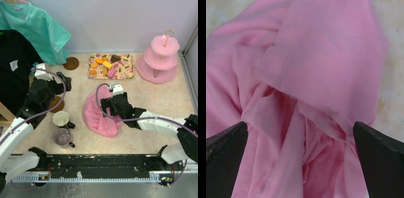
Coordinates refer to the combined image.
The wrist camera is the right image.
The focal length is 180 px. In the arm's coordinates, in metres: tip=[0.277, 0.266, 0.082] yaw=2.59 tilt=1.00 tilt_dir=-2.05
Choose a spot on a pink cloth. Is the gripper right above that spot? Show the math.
Pink cloth: pixel (296, 62)
Where the gripper would land: (305, 124)
Error right in the picture ~ -0.008 m
Error up in the picture ~ 0.060 m
Picture right, in the arm's axes = (cos(yaw), sin(yaw)) = (cos(2.59), sin(2.59)) = (-0.852, 0.524)
Picture up, in the arm's axes = (-sin(yaw), cos(yaw)) = (-0.524, -0.852)
Move = error right * picture right + error up * picture up = -0.008 * (-0.852, 0.524) + 0.060 * (-0.524, -0.852) = (-0.025, -0.055) m
Goal = tip + move = (0.277, 0.266) + (-0.025, -0.055) = (0.252, 0.211) m
Length of the move = sqrt((-0.025)**2 + (-0.055)**2) = 0.060 m
Lined up (within 0.02 m)? 0.060 >= 0.02, so no
